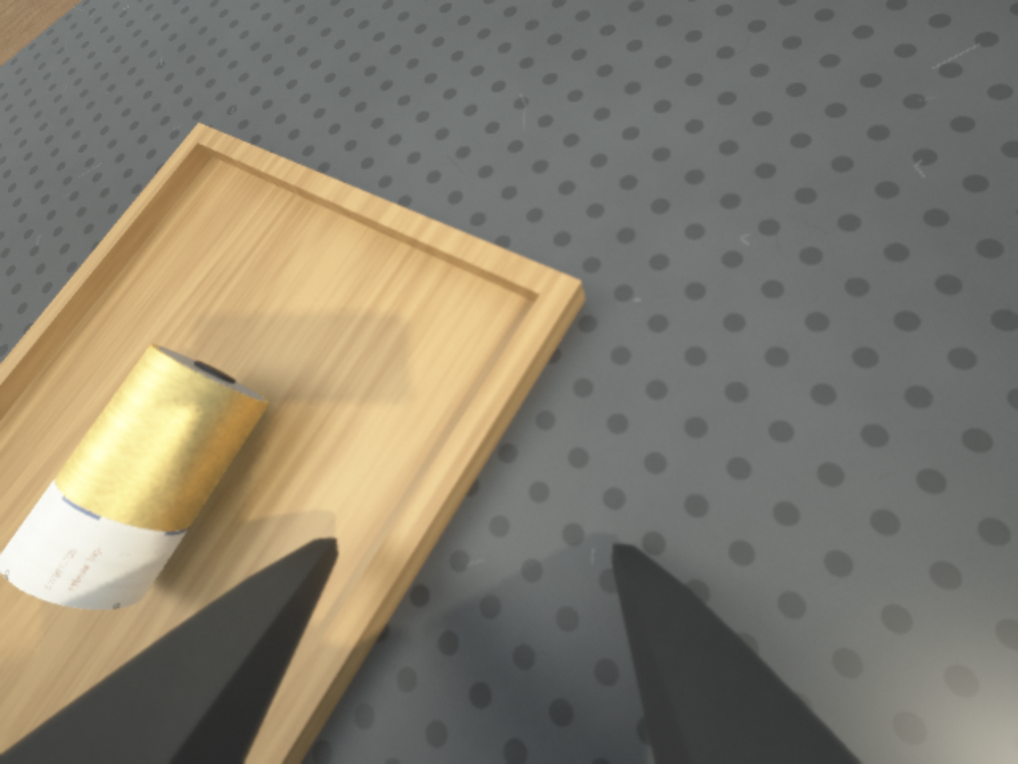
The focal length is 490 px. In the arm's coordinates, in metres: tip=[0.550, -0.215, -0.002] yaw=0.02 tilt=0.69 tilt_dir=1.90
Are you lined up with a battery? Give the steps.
Battery: at (132, 484)
Spot straight below the gripper: (489, 549)
Offset right in the image ≈ -0.081 m
Offset up in the image ≈ 0.013 m
Image right, in the arm's axes = (cos(yaw), sin(yaw)) = (cos(0.02), sin(0.02)) = (1.000, 0.020)
Image up, in the arm's axes = (-sin(yaw), cos(yaw)) = (-0.020, 1.000)
Move = offset right × image right + offset up × image up = -0.081 × (1.000, 0.020) + 0.013 × (-0.020, 1.000) = (-0.081, 0.011) m
Target = tip + move = (0.550, -0.215) + (-0.081, 0.011) = (0.469, -0.204) m
Distance to move = √((-0.081)² + 0.011²) = 0.082 m
Lined up (within 0.02 m)? 0.082 ≥ 0.02, so no
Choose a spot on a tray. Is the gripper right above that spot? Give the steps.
Tray: at (338, 430)
Spot straight below the gripper: (489, 549)
Offset right in the image ≈ -0.046 m
Offset up in the image ≈ 0.032 m
Image right, in the arm's axes = (cos(yaw), sin(yaw)) = (cos(0.02), sin(0.02)) = (1.000, 0.020)
Image up, in the arm's axes = (-sin(yaw), cos(yaw)) = (-0.020, 1.000)
Move = offset right × image right + offset up × image up = -0.046 × (1.000, 0.020) + 0.032 × (-0.020, 1.000) = (-0.047, 0.031) m
Target = tip + move = (0.550, -0.215) + (-0.047, 0.031) = (0.503, -0.184) m
Distance to move = √((-0.047)² + 0.031²) = 0.056 m
Lined up (within 0.02 m)? 0.056 ≥ 0.02, so no
